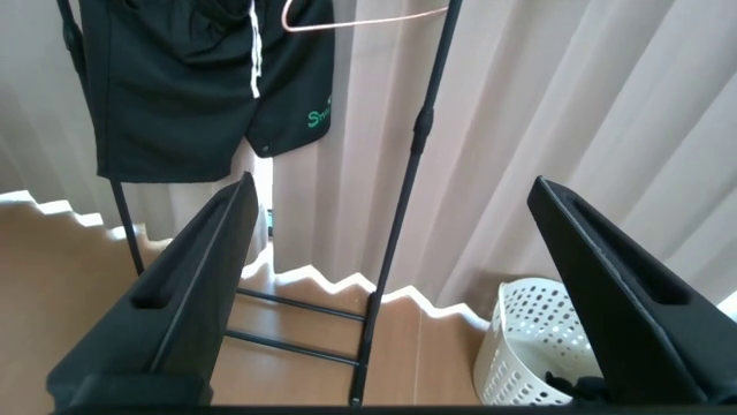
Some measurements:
When the surface at (86, 217) and the surface at (488, 371) are compared by camera distance, the farther is the surface at (86, 217).
Seen from the camera, the surface at (287, 157) lies at a depth of 1042 millimeters.
The picture puts the surface at (247, 164) at a depth of 1098 millimeters.
The distance between the lens and the surface at (477, 280) is 1286 millimeters.
